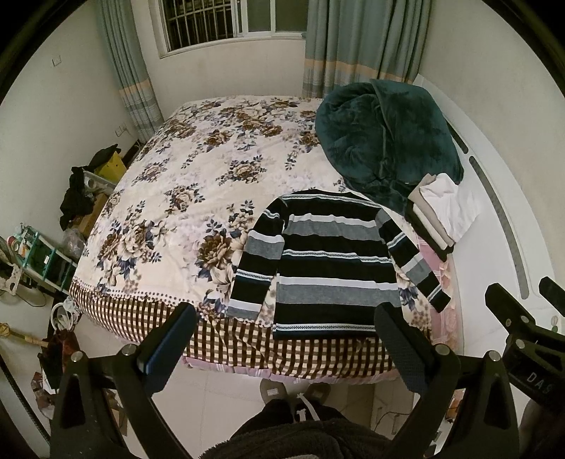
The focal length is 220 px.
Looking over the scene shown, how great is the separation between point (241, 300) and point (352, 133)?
2.885ft

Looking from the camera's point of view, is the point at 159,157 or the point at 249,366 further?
the point at 159,157

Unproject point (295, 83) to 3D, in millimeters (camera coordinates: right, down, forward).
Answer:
(105, -1282, 1403)

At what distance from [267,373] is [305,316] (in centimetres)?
21.6

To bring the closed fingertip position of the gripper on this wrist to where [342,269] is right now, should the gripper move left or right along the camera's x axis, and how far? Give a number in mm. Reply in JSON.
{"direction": "right", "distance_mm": 212}

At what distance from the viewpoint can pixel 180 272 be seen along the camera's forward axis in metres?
0.715

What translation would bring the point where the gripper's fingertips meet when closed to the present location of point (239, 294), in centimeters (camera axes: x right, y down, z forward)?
(-13.6, 12.7, 54.5)

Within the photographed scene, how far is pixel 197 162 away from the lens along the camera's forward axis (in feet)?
3.370

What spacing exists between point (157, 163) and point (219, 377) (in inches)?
50.06

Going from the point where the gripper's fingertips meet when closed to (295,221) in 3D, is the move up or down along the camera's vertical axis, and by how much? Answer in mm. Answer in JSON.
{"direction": "up", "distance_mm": 121}

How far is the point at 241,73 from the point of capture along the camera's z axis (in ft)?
4.705

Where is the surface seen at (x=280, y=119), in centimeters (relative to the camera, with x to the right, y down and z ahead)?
(-0.6, -78.1, 121.8)

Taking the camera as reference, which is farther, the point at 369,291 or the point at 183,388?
the point at 183,388

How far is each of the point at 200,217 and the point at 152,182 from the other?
425 millimetres

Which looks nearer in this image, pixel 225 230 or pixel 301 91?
pixel 225 230

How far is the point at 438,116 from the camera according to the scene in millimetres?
734

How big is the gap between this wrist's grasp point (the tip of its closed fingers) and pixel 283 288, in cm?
57.6

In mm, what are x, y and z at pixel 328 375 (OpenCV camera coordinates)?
(146, 409, 580)

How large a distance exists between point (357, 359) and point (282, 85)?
1887mm

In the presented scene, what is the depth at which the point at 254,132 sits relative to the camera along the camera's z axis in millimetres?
1153

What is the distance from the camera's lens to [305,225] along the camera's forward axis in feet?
2.752

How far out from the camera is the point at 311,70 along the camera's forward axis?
121.6 cm

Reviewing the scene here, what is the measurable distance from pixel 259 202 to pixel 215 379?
38.90 inches

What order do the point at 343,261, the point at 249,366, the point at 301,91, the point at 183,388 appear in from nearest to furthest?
1. the point at 249,366
2. the point at 343,261
3. the point at 183,388
4. the point at 301,91

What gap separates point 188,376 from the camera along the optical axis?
1.021 metres

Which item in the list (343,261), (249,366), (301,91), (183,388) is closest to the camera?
(249,366)

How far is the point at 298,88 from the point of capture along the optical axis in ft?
4.698
